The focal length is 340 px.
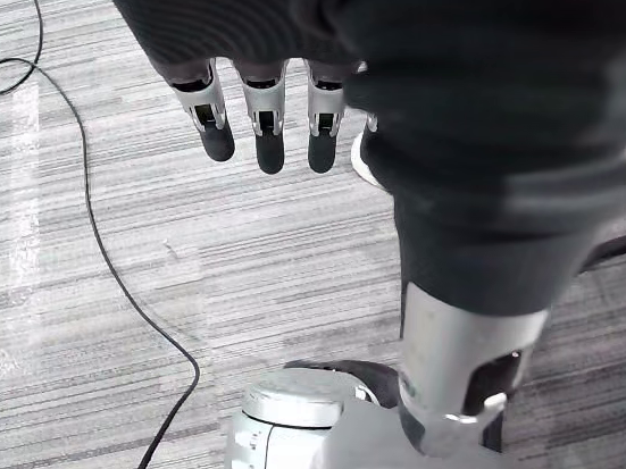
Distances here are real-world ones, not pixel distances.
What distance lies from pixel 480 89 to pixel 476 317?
5.0 cm

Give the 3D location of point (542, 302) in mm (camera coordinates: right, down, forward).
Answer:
(52, 15, 78)

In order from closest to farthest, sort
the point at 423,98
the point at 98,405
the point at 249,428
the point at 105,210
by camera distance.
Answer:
the point at 423,98, the point at 249,428, the point at 98,405, the point at 105,210

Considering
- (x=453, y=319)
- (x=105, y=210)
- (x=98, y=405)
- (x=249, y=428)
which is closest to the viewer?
(x=453, y=319)

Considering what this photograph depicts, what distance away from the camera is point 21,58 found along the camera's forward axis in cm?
74.2

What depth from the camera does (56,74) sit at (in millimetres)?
720

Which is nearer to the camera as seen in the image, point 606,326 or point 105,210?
point 606,326

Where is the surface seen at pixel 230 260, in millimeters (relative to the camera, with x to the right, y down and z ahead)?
(-139, 44, 569)

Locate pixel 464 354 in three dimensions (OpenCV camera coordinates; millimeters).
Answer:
(38, 31, 87)

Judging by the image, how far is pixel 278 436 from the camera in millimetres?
237

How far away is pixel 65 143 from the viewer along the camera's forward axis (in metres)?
0.661

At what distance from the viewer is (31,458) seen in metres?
0.476

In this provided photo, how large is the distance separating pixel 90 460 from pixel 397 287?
520mm

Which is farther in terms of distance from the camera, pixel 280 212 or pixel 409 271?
pixel 280 212

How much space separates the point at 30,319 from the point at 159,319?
0.218 m

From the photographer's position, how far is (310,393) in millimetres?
258

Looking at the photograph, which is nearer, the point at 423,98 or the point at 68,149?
the point at 423,98

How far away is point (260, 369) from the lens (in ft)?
1.661

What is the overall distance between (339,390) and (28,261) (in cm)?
60.0

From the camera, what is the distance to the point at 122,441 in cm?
48.2

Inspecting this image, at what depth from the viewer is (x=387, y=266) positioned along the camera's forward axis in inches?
22.01

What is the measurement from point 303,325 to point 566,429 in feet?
1.284

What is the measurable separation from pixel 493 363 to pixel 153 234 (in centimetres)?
59.7
